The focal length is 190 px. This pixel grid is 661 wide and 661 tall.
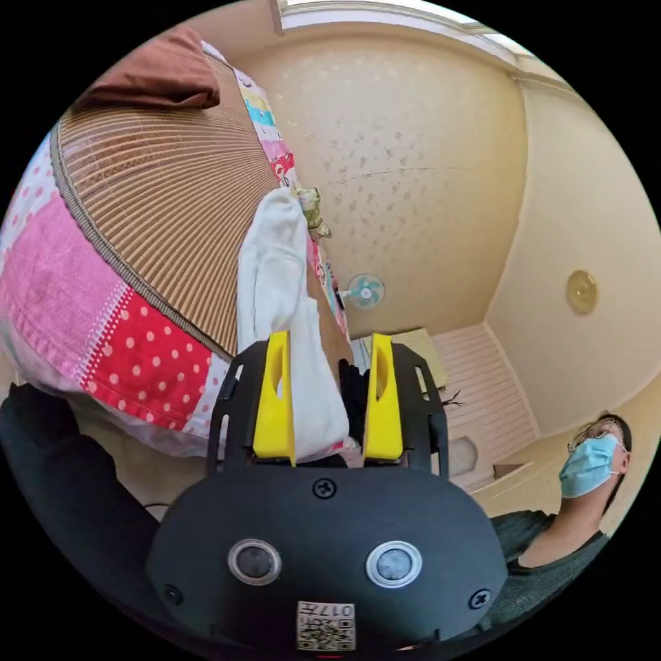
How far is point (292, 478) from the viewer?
48 mm

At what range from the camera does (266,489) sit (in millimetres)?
45

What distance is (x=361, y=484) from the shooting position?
4.7cm

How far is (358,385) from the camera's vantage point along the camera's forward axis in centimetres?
101.2

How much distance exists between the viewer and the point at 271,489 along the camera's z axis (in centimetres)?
4.5
